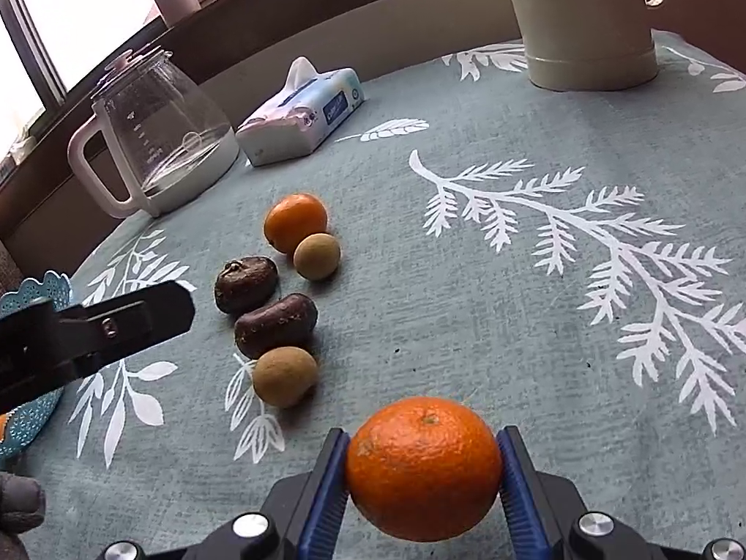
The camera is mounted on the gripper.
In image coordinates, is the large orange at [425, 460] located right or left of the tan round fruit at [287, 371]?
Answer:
Right
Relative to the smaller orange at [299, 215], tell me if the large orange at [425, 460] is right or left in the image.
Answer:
Right
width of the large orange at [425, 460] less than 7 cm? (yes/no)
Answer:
Yes
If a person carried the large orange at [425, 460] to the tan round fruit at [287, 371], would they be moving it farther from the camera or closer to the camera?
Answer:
Farther
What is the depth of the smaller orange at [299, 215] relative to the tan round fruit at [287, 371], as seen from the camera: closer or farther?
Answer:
Farther
